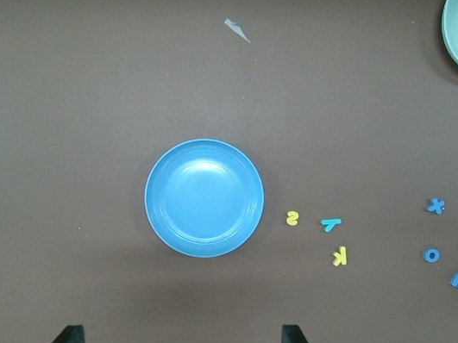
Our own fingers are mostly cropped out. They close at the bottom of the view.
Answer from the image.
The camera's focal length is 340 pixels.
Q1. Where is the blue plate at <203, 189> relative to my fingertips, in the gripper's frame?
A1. 0.3 inches right, 2.2 inches up and 16.3 inches forward

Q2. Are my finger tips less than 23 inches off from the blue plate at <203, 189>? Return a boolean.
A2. True

